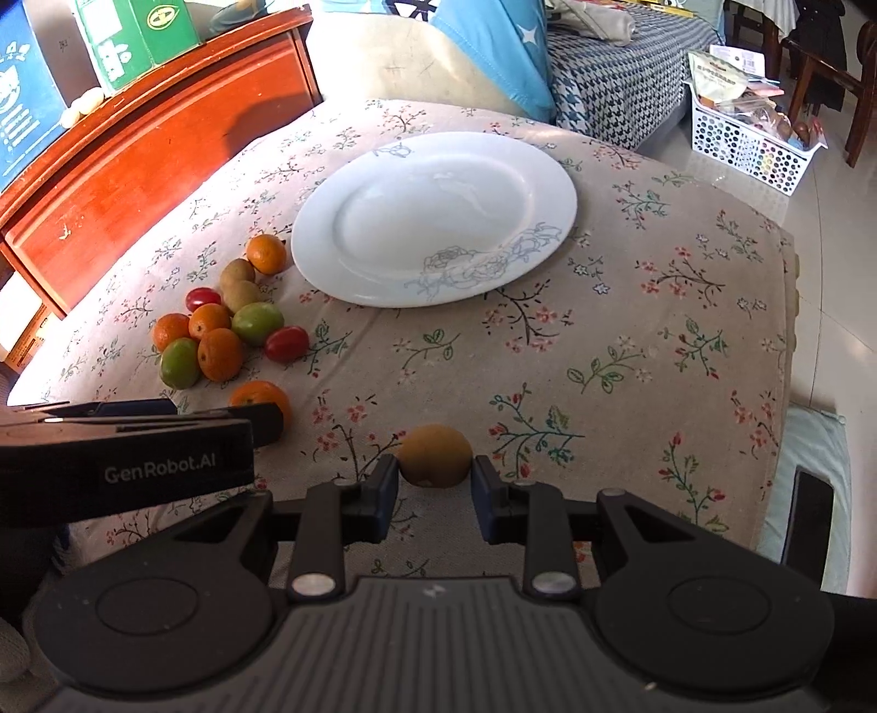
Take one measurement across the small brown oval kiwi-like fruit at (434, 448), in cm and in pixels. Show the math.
Actual size ≈ 2.3 cm
Opposite edges: (434, 424), (434, 488)
Size in the image = 488 - 424 = 64 px
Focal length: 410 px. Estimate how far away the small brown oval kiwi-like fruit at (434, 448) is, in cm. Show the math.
Distance = focal length × actual size / size in the image = 410 × 2.3 / 64 = 14.7 cm
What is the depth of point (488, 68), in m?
0.31
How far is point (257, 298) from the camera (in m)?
0.24
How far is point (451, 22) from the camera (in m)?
0.29
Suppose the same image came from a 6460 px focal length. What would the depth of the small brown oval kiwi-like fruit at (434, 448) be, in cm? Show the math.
Distance = focal length × actual size / size in the image = 6460 × 2.3 / 64 = 232.2 cm
